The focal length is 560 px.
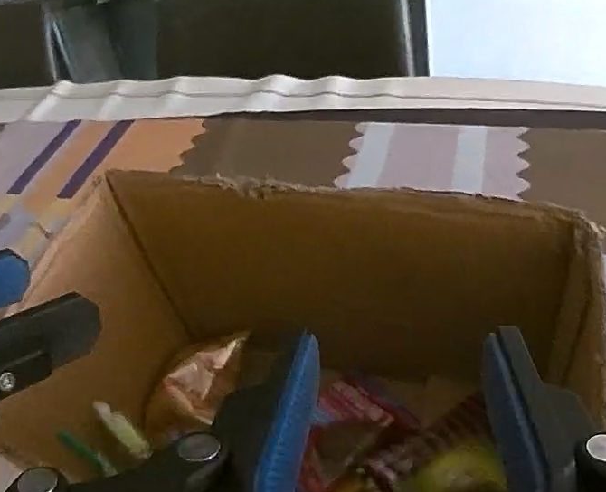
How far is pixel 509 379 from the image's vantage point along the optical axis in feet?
0.31

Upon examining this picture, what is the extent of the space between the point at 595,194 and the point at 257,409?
40.1cm

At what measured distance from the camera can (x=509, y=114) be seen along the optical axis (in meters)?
0.50

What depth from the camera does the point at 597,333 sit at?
0.17 metres

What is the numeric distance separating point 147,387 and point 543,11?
1.23m

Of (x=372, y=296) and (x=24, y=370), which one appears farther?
(x=372, y=296)

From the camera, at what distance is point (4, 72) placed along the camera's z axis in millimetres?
825

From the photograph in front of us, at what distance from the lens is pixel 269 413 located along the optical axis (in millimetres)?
90

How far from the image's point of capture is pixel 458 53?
1.30m

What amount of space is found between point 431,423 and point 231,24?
61.2 cm

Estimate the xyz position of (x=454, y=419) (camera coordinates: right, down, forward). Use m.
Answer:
(0.078, 0.094, 0.282)

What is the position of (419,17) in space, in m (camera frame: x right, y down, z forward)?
(0.271, -0.553, 1.251)

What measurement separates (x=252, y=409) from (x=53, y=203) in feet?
1.69

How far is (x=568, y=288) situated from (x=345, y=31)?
54.4 centimetres

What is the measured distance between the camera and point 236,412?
92 mm

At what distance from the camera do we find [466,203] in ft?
0.70

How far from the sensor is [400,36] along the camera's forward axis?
0.65 metres

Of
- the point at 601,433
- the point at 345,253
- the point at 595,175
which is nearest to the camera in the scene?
the point at 601,433

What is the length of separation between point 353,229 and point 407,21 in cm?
50.2

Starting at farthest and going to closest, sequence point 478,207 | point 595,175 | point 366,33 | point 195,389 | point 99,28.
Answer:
point 99,28, point 366,33, point 595,175, point 195,389, point 478,207

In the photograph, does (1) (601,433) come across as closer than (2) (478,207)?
Yes

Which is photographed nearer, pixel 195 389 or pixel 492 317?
pixel 492 317

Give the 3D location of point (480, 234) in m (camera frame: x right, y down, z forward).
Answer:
(0.072, -0.004, 0.218)
